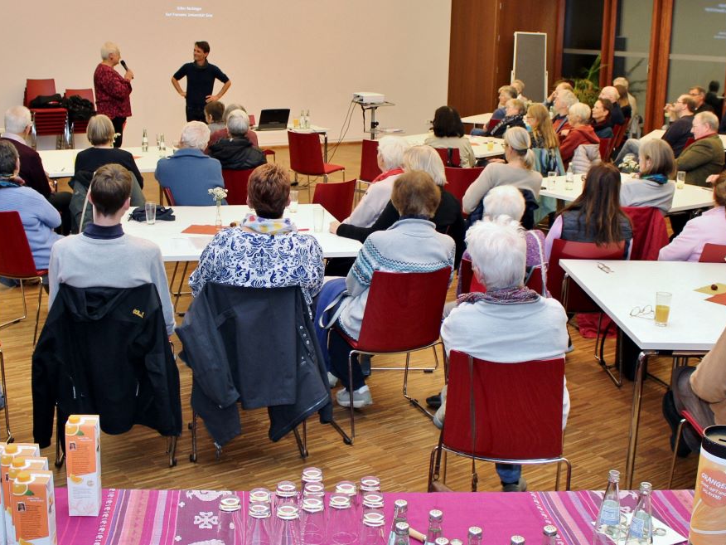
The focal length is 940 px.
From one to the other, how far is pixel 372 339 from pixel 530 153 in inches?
117

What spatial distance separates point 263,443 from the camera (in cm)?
437

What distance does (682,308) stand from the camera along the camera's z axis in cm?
410

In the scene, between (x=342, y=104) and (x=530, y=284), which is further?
(x=342, y=104)

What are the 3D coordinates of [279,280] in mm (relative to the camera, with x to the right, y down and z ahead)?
(-334, 33, 3783)

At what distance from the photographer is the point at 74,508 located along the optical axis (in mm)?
2187

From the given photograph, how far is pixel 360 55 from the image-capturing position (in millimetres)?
14548

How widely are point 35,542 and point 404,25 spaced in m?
13.7

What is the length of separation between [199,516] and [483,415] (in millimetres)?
1174

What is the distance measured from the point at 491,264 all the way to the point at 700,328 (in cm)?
116

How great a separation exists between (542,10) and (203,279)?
1243cm

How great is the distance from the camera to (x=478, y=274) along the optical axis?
3273 millimetres

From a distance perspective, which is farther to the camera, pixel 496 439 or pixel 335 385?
pixel 335 385

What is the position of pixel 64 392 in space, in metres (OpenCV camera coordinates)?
(-1.20, 0.48, 3.77)

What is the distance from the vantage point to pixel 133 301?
12.1ft

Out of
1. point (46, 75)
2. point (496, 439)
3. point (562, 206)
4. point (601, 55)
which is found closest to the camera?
point (496, 439)

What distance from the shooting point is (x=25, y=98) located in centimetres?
1188

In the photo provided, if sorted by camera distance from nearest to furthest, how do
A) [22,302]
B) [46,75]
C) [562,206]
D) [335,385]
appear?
[335,385]
[22,302]
[562,206]
[46,75]

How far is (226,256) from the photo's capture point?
375 cm

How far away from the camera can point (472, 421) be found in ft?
10.1

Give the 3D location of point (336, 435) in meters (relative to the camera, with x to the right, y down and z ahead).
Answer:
(-0.13, 0.78, 4.48)

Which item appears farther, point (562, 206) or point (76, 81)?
point (76, 81)

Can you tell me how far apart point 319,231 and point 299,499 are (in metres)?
3.34
